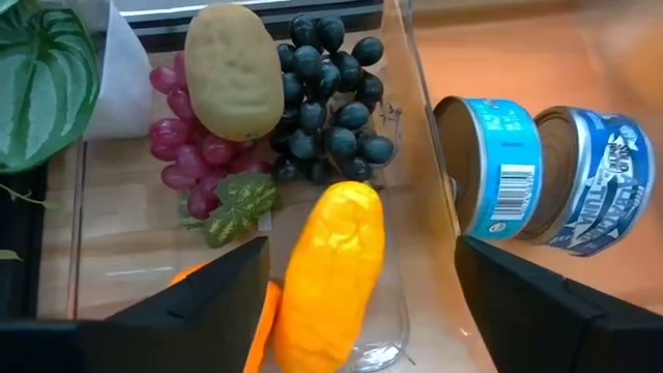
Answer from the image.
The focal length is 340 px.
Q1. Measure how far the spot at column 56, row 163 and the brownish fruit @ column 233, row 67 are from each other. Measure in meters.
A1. about 0.172 meters

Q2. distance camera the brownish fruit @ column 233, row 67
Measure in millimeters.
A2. about 161 millimeters

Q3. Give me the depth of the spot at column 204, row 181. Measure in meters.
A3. about 0.195 meters

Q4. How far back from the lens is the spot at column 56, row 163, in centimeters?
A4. about 23.7 centimeters

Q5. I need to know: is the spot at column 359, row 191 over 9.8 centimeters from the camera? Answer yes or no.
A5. yes

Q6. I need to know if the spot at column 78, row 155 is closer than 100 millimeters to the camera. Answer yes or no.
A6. no

